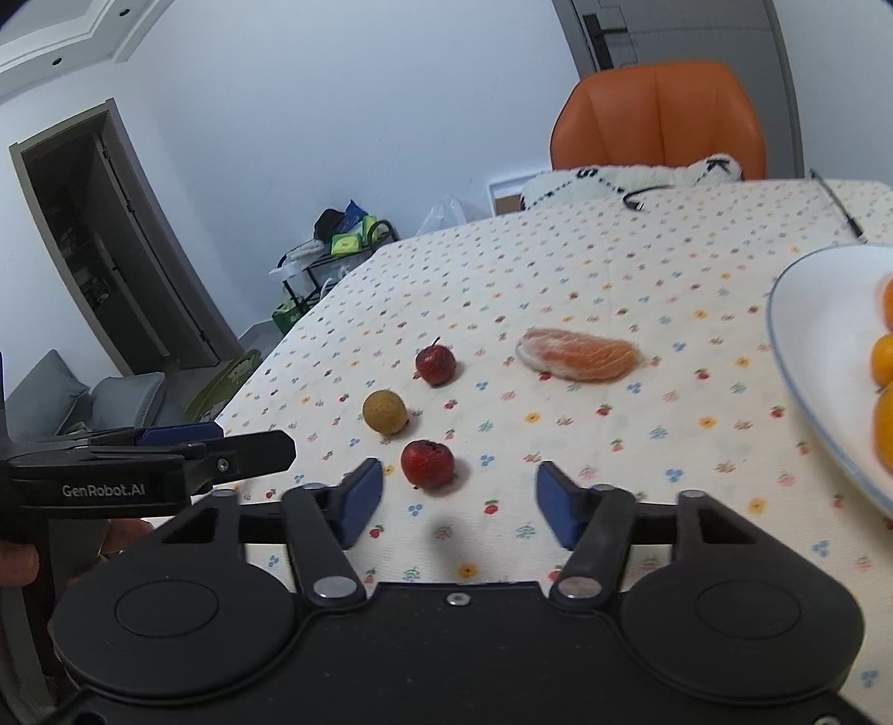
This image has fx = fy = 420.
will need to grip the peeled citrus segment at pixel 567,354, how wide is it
2.6 centimeters.
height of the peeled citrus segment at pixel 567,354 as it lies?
2.2 centimeters.
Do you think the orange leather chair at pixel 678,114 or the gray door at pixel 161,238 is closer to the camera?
The orange leather chair.
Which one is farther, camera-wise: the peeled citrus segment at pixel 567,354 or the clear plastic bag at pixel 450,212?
The clear plastic bag.
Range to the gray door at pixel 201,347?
249.7 centimeters.
